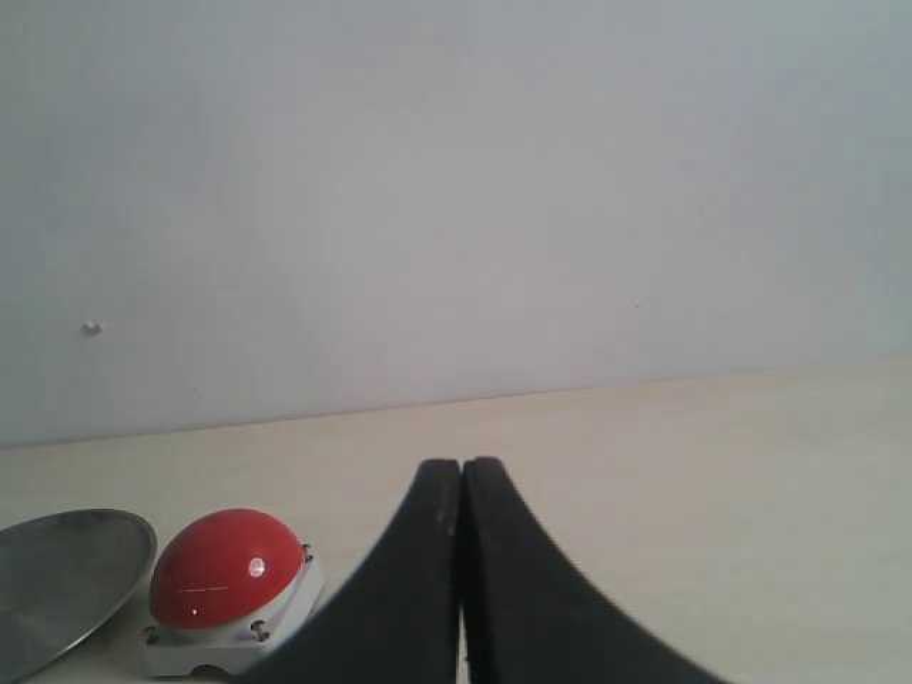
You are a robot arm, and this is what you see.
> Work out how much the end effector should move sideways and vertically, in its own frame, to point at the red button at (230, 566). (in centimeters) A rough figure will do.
Left: 13 cm, down: 21 cm
